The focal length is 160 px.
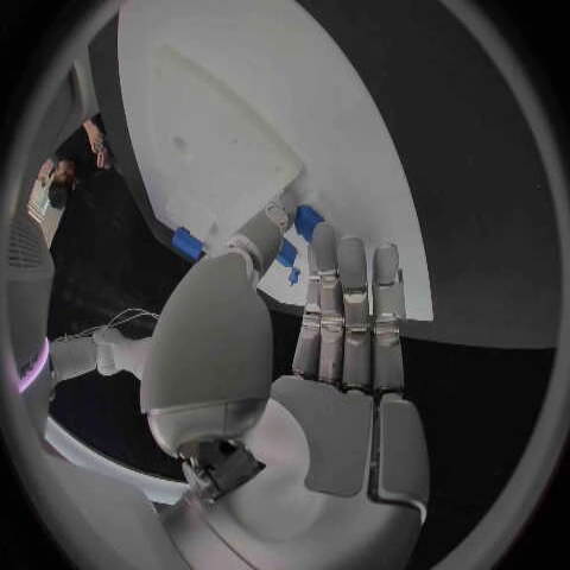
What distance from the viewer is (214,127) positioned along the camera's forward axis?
0.257 ft

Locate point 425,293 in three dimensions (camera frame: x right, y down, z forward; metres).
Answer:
(0.157, 0.007, 0.140)

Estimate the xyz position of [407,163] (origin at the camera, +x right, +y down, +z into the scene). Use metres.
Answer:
(0.069, -0.056, 0.065)

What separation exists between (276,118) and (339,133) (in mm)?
37

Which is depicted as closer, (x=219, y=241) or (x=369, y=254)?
(x=369, y=254)

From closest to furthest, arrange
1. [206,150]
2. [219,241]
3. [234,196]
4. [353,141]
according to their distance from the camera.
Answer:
[353,141] < [206,150] < [234,196] < [219,241]

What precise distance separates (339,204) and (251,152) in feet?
0.23

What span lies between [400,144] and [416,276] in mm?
108

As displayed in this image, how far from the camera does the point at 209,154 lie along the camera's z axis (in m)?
0.10

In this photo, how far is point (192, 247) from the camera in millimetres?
280

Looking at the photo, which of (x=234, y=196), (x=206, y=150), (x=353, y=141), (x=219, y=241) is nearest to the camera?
(x=353, y=141)

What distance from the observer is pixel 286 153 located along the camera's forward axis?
86 mm

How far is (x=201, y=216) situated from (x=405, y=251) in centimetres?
24.3

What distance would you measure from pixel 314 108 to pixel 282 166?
3.6 centimetres

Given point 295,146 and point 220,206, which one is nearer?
point 295,146

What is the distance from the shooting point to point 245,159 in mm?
95

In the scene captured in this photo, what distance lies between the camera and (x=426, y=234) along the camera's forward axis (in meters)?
0.09

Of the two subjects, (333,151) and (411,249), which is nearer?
(333,151)

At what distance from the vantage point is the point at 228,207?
15.4cm

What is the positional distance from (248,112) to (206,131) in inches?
1.35

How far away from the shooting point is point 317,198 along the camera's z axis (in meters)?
0.11

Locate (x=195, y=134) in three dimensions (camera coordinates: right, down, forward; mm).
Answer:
(-66, -87, 85)

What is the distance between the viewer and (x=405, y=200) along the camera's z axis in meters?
0.08
